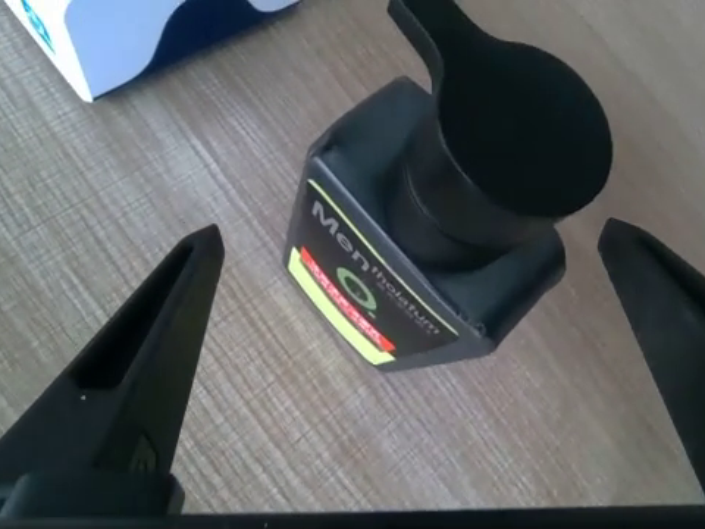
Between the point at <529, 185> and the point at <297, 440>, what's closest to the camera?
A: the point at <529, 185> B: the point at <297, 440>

A

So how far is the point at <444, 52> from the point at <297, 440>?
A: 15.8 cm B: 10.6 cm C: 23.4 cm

A

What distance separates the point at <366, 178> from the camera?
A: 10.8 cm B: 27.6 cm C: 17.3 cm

A

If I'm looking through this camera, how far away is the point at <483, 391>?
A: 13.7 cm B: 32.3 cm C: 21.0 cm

C

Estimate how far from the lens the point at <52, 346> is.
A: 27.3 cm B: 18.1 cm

B

